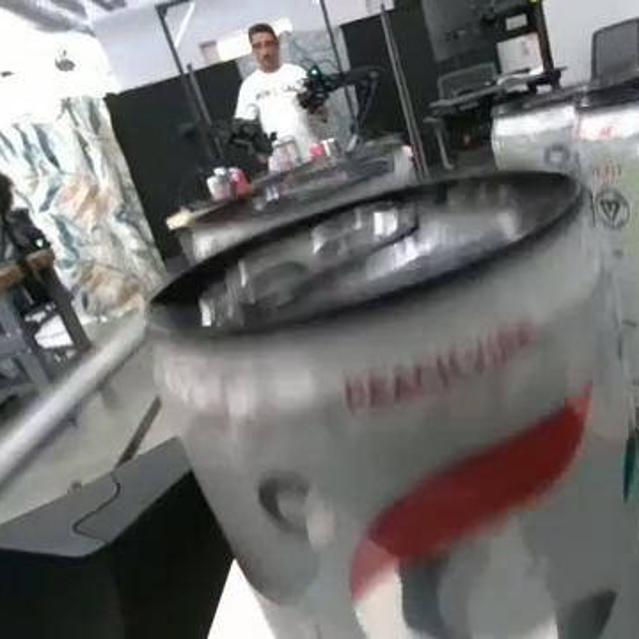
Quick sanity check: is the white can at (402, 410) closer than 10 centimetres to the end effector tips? Yes
